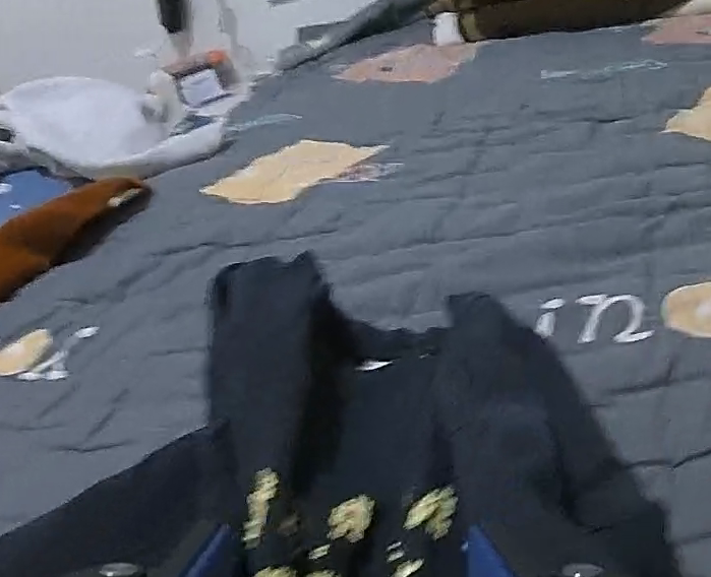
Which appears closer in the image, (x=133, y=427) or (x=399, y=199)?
(x=133, y=427)

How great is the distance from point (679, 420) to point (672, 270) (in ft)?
0.510

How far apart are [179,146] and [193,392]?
0.638 meters

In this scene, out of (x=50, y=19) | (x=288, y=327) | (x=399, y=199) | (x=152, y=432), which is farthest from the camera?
(x=50, y=19)

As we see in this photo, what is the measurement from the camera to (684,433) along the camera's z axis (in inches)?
13.11

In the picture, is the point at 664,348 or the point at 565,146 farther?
the point at 565,146

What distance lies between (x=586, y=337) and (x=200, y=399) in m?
0.239

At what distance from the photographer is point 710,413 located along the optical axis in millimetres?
339

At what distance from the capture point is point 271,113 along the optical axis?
121.4 centimetres

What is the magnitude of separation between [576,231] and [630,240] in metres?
0.046

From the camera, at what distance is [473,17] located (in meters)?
1.301

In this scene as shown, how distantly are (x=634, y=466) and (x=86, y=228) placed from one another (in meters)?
0.728

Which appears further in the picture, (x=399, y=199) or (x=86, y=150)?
(x=86, y=150)

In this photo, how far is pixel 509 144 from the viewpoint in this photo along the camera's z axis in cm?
78.0

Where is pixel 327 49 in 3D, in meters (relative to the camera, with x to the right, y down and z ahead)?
(-0.059, -0.509, 1.554)

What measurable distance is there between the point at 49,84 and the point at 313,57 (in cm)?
59.0

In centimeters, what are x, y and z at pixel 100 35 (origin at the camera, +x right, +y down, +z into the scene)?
(-73.6, -75.1, 204.0)

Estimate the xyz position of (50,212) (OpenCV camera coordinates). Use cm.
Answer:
(-33.6, -8.9, 79.0)

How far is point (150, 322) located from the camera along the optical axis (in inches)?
23.31

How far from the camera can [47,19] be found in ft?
6.788

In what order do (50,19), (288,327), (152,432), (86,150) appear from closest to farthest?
(288,327), (152,432), (86,150), (50,19)

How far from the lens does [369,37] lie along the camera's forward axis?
1.558 m

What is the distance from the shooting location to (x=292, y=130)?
107.4 cm
